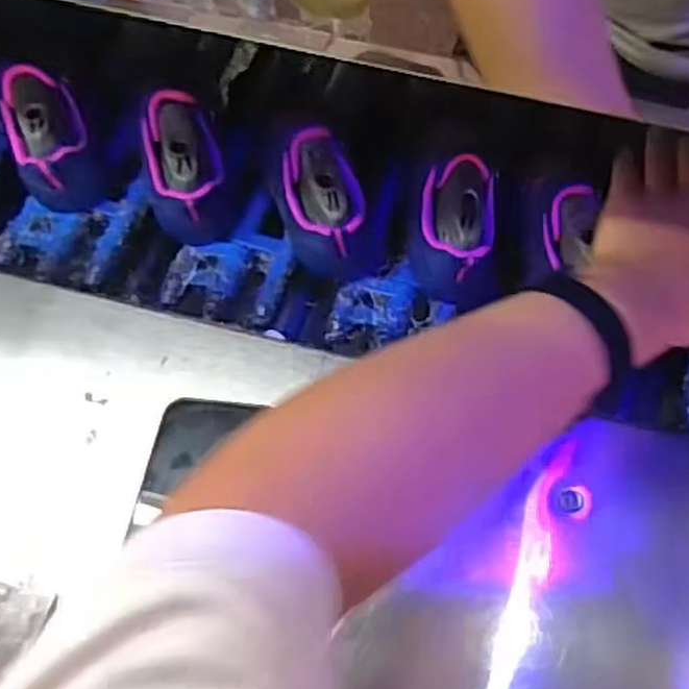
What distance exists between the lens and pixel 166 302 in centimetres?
66.6

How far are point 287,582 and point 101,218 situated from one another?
528 mm

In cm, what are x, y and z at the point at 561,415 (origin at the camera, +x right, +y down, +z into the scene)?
(10.5, 3.3, 35.6)

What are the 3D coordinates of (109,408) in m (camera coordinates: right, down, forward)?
(-0.154, 0.041, 0.587)

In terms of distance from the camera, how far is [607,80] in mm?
424

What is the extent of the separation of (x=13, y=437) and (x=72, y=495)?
64mm

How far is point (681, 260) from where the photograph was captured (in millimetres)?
409

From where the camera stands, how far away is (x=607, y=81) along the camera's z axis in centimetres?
42.4

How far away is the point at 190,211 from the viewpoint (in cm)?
62.6

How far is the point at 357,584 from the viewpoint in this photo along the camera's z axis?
30.1cm

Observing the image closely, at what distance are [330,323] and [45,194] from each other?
0.27 m

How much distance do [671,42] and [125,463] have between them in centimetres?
65.0

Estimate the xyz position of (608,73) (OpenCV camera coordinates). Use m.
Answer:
(0.155, -0.160, 0.423)

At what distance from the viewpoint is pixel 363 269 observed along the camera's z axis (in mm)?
647

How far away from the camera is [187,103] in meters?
0.63

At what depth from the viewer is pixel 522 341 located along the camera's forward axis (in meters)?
0.35
